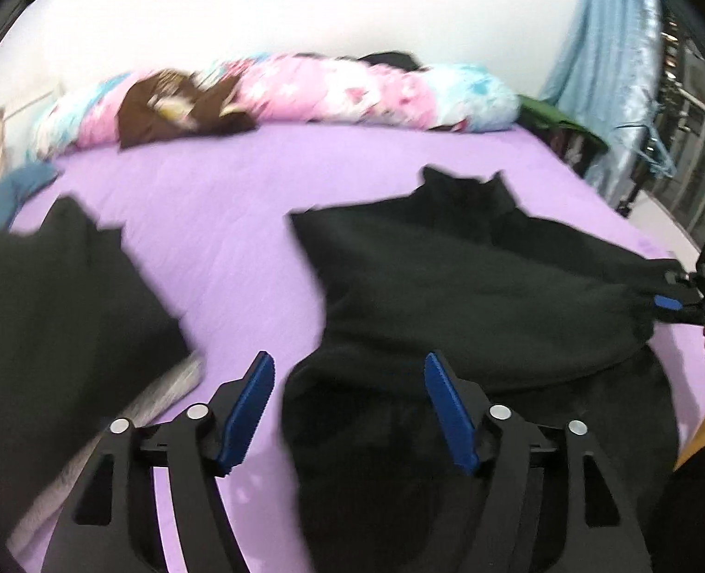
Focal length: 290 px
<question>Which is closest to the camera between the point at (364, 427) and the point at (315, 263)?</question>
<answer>The point at (364, 427).</answer>
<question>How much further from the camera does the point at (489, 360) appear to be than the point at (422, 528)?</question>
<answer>6.1 cm.</answer>
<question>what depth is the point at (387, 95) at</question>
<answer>67.7 cm.</answer>
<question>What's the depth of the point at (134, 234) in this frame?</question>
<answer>32.1 cm.</answer>
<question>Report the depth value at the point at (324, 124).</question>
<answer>67.0 cm.</answer>
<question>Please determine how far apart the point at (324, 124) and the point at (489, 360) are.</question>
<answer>70.2 cm.</answer>
